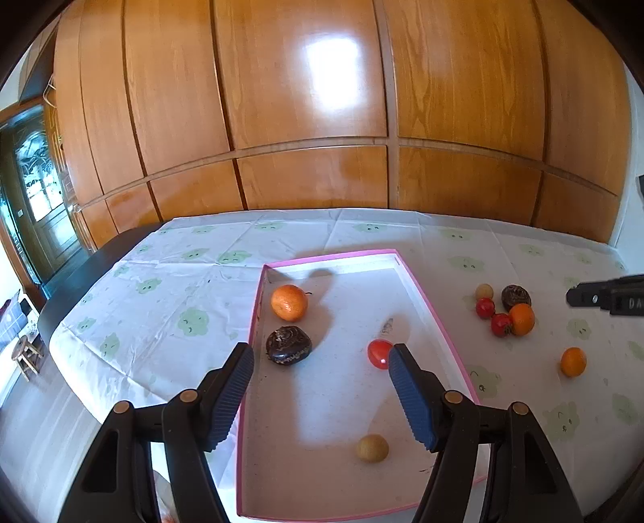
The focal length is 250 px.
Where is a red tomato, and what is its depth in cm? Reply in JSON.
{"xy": [378, 353], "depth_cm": 21.2}
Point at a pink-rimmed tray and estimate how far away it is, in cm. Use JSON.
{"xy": [424, 300], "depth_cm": 25.3}
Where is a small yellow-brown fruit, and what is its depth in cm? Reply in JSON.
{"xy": [372, 447], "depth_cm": 15.0}
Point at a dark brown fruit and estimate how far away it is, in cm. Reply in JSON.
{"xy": [288, 345], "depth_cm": 22.5}
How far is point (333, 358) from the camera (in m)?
0.237
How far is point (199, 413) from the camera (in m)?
0.066
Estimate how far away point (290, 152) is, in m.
0.510
